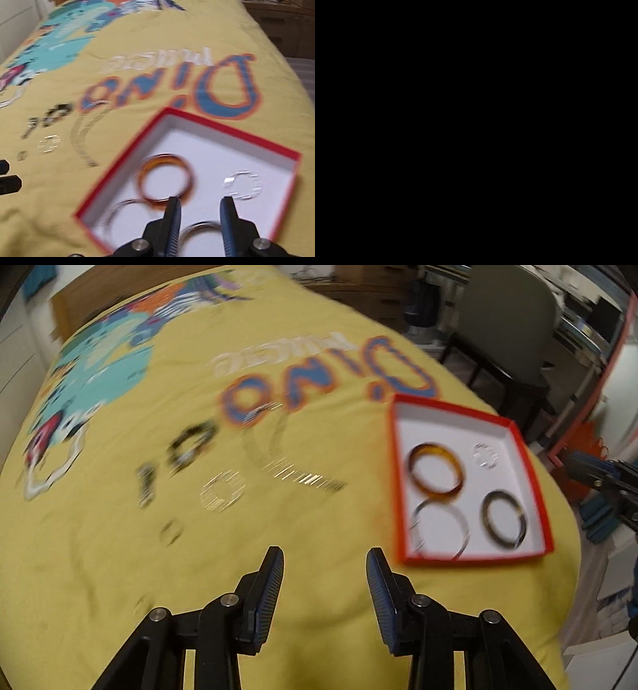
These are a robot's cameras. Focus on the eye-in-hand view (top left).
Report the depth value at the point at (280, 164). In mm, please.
Close to 245 mm.
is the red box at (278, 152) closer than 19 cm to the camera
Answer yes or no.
no
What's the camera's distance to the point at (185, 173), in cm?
Roughly 28.2 cm.
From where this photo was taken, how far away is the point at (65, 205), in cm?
The depth is 28.2 cm.
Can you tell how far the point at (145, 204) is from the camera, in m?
It's about 0.265 m away.
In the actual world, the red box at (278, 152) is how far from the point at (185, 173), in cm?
It's about 12.4 cm.
